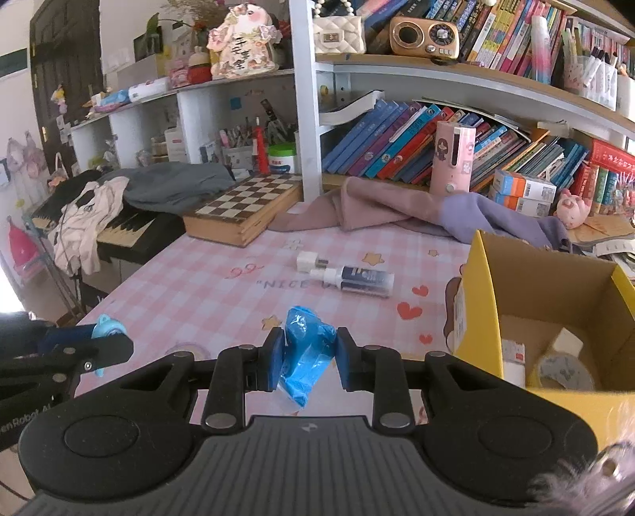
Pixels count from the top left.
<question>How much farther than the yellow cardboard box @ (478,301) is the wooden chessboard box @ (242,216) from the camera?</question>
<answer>269mm.</answer>
